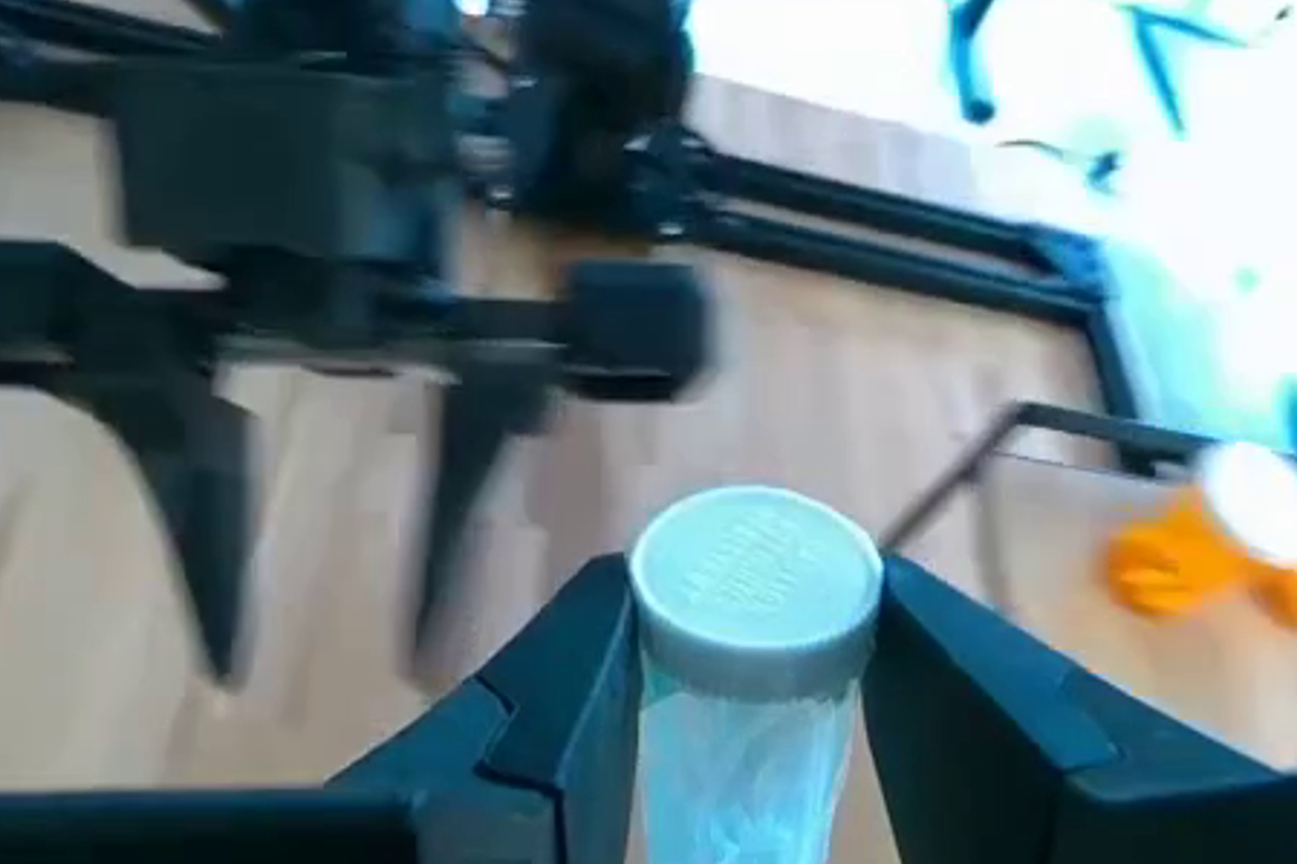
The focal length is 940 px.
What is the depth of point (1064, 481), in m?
0.384
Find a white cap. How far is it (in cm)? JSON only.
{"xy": [752, 564], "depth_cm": 9.5}
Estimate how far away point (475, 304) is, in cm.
22.5
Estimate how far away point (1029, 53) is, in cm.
251.6
